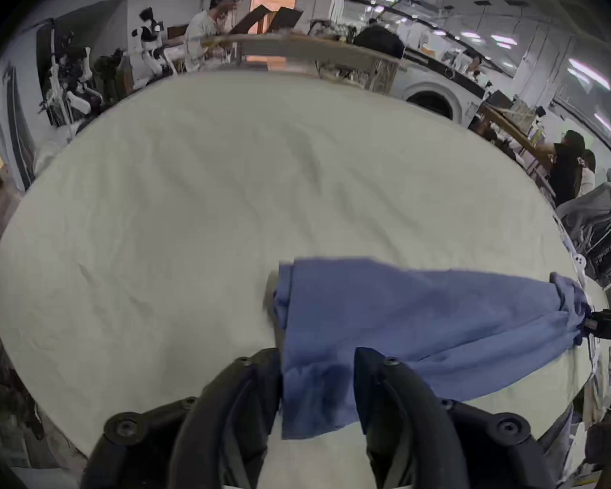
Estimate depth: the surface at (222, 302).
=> Somewhere near 15.0cm.
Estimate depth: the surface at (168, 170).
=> Somewhere near 22.6cm.
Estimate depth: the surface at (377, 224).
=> Somewhere near 21.3cm.
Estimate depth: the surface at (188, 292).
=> Somewhere near 15.0cm.
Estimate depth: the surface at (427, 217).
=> Somewhere near 23.7cm.
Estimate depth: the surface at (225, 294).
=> Somewhere near 15.4cm.
